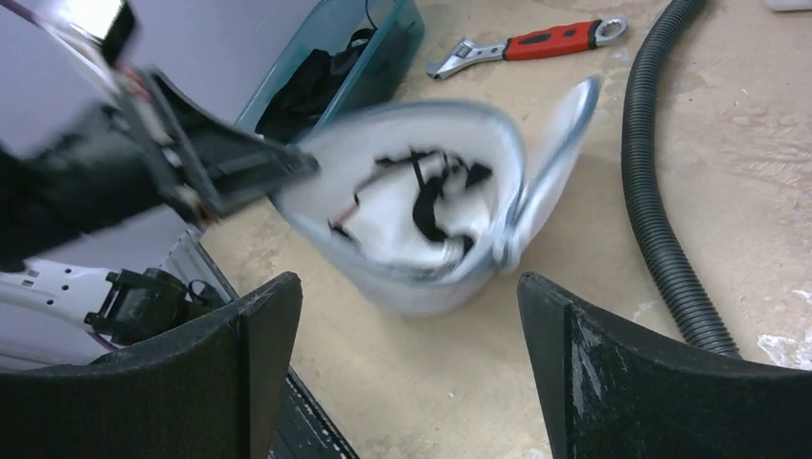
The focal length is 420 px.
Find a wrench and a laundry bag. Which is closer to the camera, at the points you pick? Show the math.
Wrench: pixel (559, 40), depth: about 44.5 cm
Laundry bag: pixel (424, 206), depth: about 31.6 cm
Depths: 31.6 < 44.5
Closer to the camera: laundry bag
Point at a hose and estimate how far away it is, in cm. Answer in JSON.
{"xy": [700, 324], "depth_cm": 25.2}
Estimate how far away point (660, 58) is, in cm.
35.7
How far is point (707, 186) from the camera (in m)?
0.310
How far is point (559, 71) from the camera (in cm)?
44.5
